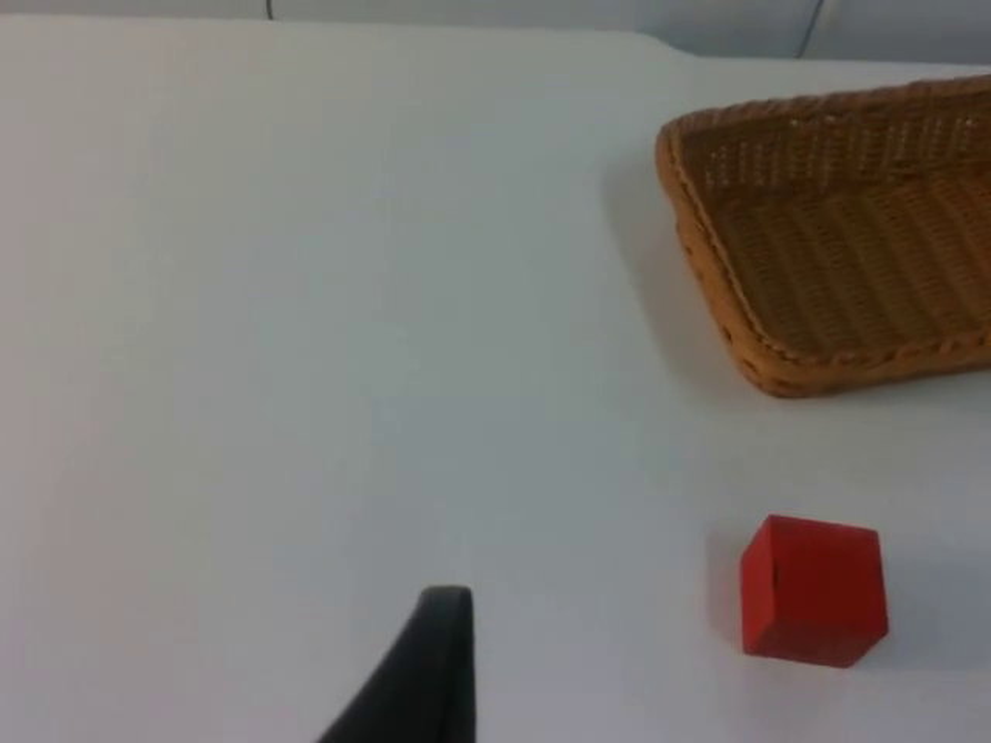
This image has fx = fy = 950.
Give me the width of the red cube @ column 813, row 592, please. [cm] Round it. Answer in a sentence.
The breadth of the red cube @ column 813, row 592 is about 7 cm.
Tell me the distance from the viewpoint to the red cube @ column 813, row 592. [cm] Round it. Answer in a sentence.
The range from the camera to the red cube @ column 813, row 592 is 41 cm.
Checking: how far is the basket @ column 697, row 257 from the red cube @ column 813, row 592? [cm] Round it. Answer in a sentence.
Between the basket @ column 697, row 257 and the red cube @ column 813, row 592, the distance is 19 cm.
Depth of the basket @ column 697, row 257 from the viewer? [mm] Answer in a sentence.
The distance from the camera to the basket @ column 697, row 257 is 513 mm.
